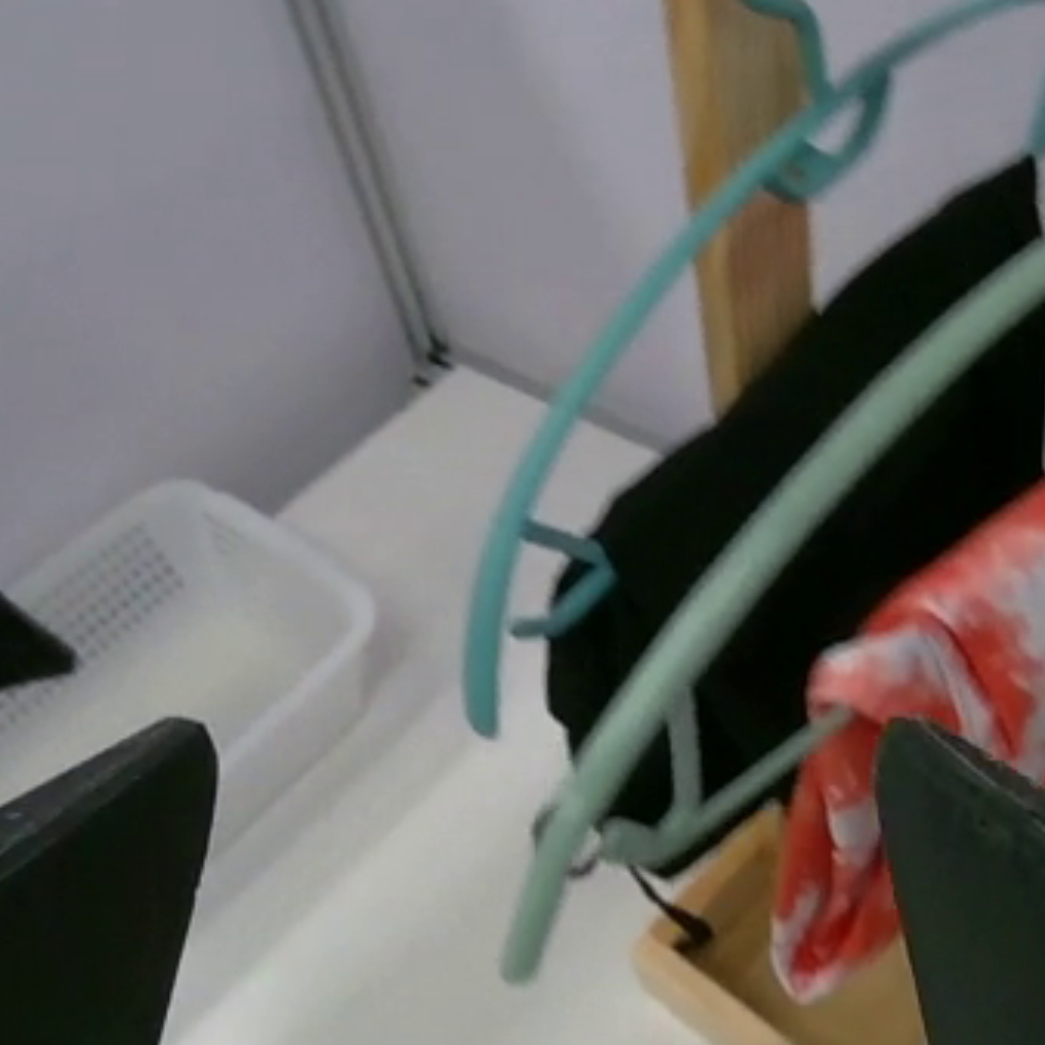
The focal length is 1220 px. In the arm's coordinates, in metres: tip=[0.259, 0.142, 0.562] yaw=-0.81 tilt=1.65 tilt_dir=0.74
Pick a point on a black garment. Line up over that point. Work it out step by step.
Black garment: at (966, 456)
Going straight down, the gripper lands: below the picture
Error right in the picture ≈ 0.122 m
Error up in the picture ≈ 0.255 m
Picture right, in the arm's axes = (cos(yaw), sin(yaw)) = (cos(-0.81), sin(-0.81)) = (0.689, -0.724)
Picture up, in the arm's axes = (-sin(yaw), cos(yaw)) = (0.724, 0.689)
Move = error right * picture right + error up * picture up = 0.122 * (0.689, -0.724) + 0.255 * (0.724, 0.689) = (0.269, 0.087) m
Goal = tip + move = (0.259, 0.142) + (0.269, 0.087) = (0.528, 0.229) m
Length of the move = sqrt(0.269^2 + 0.087^2) = 0.283 m
Lined up before the move (within 0.02 m)? 0.283 >= 0.02, so no
